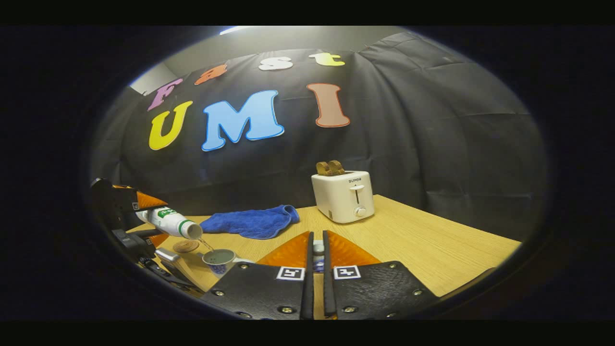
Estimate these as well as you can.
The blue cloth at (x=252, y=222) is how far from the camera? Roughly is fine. Approx. 47 centimetres
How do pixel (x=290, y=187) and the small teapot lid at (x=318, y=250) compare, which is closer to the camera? The small teapot lid at (x=318, y=250)
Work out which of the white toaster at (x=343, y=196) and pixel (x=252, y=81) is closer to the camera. The white toaster at (x=343, y=196)
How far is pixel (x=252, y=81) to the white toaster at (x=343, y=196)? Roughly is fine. Approx. 72 centimetres
